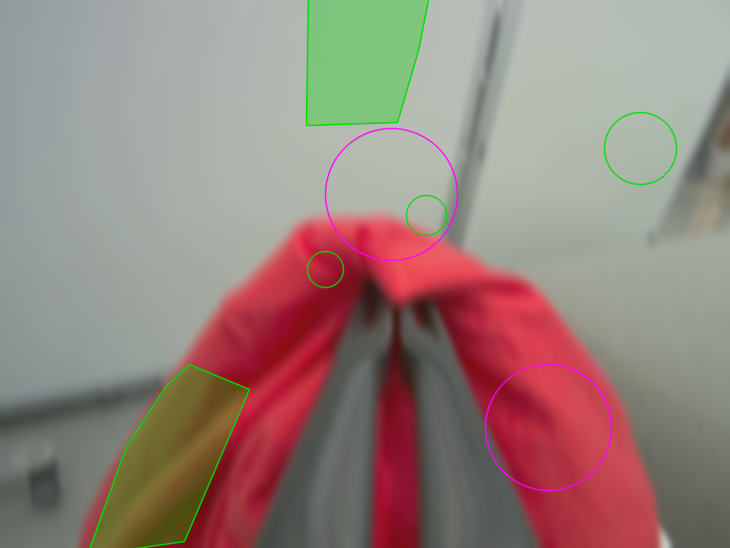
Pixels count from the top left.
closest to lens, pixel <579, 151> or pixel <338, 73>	pixel <338, 73>
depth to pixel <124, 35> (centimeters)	43.5
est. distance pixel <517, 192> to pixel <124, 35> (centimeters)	80.9
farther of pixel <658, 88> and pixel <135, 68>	pixel <658, 88>
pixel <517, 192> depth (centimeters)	88.8
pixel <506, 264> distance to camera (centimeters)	99.6
